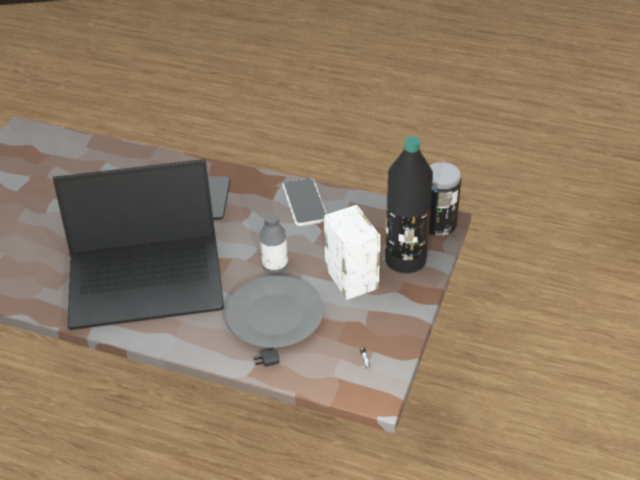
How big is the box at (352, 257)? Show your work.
Real span ≈ 18.0 cm
Opposite edges: (351, 207), (353, 296)
Apparent span = √((353 − 351)² + (296 − 207)²) = 89 px
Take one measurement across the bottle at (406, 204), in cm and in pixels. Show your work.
Real span ≈ 8.4 cm
Opposite edges: (387, 203), (430, 206)
Apparent span = √((430 − 387)² + (206 − 203)²) = 43 px
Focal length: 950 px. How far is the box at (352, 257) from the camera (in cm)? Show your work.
Distance from the camera = focal length × real span ÷ apparent span = 950 × 18.0 ÷ 89 = 192.1 cm
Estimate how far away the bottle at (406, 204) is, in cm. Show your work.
Distance from the camera = focal length × real span ÷ apparent span = 950 × 8.4 ÷ 43 = 185.6 cm
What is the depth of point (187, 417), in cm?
279.2
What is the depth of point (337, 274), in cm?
194.0
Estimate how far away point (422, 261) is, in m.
1.982
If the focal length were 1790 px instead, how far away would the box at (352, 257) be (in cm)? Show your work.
Distance from the camera = focal length × real span ÷ apparent span = 1790 × 18.0 ÷ 89 = 362.0 cm
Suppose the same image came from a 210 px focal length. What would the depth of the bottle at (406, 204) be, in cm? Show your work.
Distance from the camera = focal length × real span ÷ apparent span = 210 × 8.4 ÷ 43 = 41.0 cm
